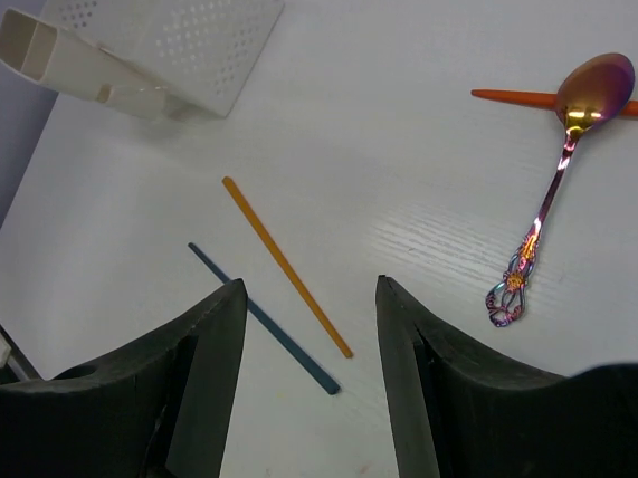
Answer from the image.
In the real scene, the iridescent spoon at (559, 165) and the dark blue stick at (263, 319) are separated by 21.6 cm, point to point.
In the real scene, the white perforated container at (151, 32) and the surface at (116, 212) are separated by 19.9 cm, point to point.
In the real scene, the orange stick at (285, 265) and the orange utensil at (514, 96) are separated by 18.6 cm, point to point.
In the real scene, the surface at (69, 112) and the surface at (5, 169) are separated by 13.9 cm, point to point.
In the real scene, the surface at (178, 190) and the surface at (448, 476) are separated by 38.3 cm, point to point.
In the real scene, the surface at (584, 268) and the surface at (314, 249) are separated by 16.7 cm, point to point.
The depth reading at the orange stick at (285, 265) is 32.2 cm.
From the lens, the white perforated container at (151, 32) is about 32.7 cm away.
